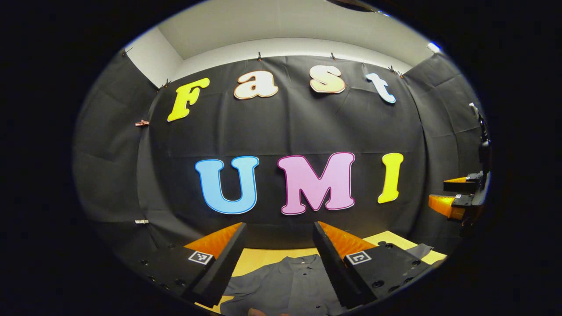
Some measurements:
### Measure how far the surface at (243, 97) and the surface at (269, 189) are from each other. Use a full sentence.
The distance separating the surface at (243, 97) and the surface at (269, 189) is roughly 53.9cm.

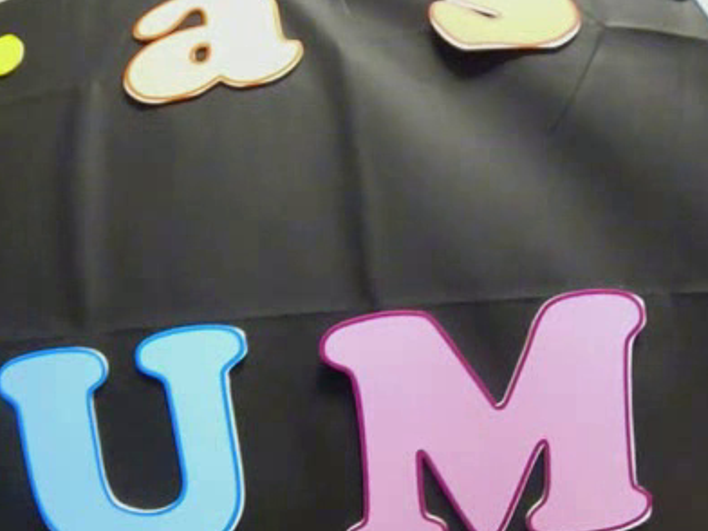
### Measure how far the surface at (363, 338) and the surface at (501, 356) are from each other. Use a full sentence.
The distance separating the surface at (363, 338) and the surface at (501, 356) is roughly 14.7cm.

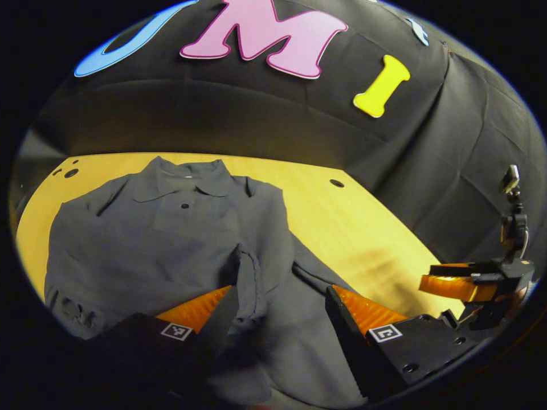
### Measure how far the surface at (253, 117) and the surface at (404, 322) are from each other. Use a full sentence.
The distance separating the surface at (253, 117) and the surface at (404, 322) is roughly 52.7cm.

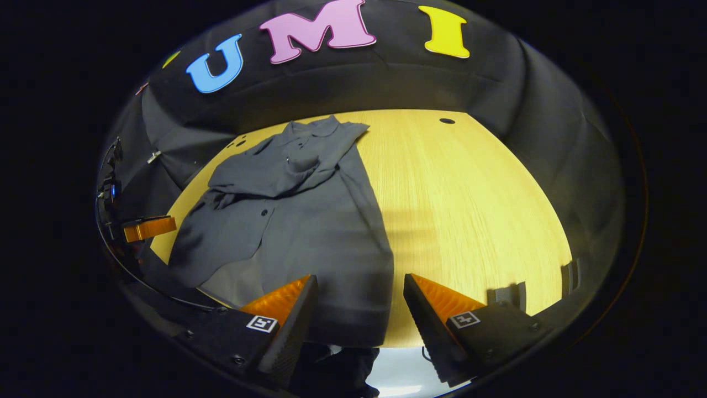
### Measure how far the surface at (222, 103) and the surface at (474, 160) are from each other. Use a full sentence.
The distance separating the surface at (222, 103) and the surface at (474, 160) is roughly 96.2cm.

